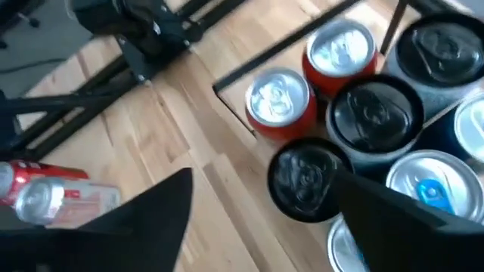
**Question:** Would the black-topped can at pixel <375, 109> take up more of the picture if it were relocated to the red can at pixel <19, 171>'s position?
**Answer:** no

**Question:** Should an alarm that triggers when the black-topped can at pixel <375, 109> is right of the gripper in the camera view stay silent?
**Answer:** no

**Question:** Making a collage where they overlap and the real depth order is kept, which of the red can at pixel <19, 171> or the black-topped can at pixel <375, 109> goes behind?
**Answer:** the red can

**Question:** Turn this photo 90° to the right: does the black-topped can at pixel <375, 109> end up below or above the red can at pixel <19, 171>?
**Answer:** below

